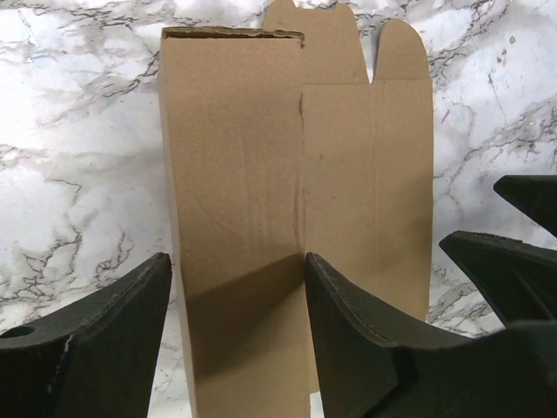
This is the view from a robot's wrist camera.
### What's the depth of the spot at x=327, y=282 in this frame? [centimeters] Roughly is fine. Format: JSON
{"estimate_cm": 11}

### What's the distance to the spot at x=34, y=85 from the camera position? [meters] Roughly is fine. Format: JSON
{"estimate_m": 0.18}

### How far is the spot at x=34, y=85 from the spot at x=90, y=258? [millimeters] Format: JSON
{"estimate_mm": 96}

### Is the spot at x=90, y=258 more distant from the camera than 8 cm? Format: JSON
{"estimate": true}

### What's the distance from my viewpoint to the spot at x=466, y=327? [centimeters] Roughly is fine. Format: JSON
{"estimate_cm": 33}

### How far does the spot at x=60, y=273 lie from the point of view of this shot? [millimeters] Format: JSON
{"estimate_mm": 202}

